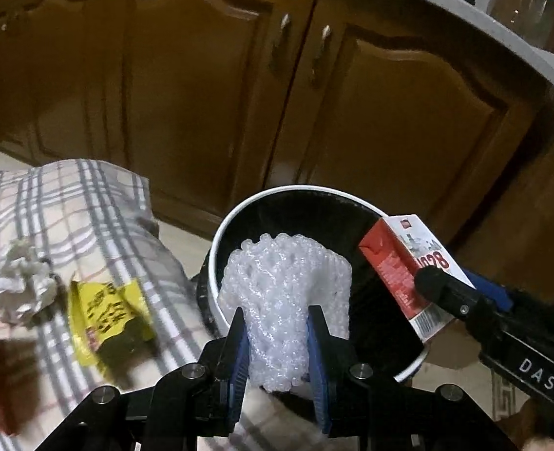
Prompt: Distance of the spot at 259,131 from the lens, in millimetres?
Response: 582 millimetres

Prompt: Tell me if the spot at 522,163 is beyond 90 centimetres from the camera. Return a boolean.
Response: false

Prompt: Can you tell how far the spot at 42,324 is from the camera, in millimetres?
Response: 161 millimetres

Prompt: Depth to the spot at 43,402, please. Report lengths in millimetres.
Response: 124 millimetres

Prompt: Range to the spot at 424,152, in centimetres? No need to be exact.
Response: 51 centimetres

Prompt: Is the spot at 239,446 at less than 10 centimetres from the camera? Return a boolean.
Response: false

